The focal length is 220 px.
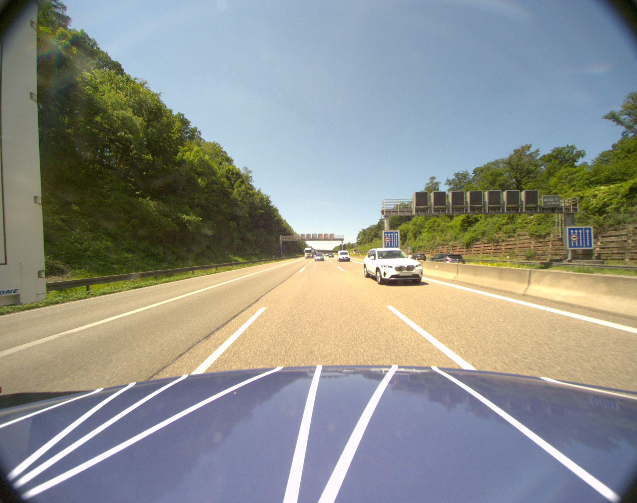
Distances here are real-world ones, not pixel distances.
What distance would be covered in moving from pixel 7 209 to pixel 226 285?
36.6 feet

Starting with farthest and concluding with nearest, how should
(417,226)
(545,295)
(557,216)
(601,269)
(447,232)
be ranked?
(417,226) > (447,232) > (557,216) > (601,269) > (545,295)

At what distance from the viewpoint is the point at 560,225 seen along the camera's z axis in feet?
81.6

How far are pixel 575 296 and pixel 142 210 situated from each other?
28.8 metres

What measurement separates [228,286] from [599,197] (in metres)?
37.4

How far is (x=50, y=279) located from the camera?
223 cm

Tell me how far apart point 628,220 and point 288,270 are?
33.3 metres

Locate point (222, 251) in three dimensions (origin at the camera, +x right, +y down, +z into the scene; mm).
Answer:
(-15004, -316, 34308)

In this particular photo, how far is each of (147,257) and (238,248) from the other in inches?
919

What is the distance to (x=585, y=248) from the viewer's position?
23.1 m

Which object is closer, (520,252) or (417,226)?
(520,252)

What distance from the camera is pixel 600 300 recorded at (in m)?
5.05

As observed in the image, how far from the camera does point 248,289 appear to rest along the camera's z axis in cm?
1067

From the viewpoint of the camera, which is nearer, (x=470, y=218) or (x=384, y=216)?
(x=384, y=216)

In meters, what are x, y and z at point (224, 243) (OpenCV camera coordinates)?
(-17.33, -1.88, 40.46)

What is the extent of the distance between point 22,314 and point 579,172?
229ft

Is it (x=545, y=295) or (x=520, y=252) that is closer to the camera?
(x=545, y=295)

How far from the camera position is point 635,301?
4475 millimetres

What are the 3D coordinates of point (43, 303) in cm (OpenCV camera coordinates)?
(-267, 48, 216)

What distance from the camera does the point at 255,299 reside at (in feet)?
27.3

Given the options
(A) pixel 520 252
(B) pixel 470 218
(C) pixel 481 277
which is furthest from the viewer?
(B) pixel 470 218

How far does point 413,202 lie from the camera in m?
23.6

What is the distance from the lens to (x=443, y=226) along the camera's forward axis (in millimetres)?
55278
